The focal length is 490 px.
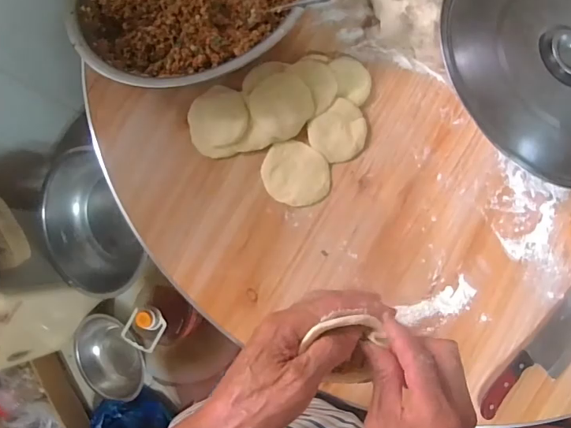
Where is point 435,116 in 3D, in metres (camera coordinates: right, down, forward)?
(0.216, -0.145, 0.676)

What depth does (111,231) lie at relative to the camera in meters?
1.22

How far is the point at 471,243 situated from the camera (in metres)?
0.65

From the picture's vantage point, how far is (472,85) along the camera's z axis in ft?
1.91

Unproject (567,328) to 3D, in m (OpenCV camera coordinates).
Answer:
(0.427, 0.161, 0.630)

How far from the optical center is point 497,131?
58.0cm

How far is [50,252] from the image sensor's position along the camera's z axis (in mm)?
1066

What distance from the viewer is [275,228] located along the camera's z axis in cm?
68.9

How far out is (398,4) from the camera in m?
0.62

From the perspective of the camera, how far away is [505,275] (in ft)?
2.11

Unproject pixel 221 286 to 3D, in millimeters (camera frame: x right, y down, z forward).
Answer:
(-93, 105, 696)

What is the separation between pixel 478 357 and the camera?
0.63 meters
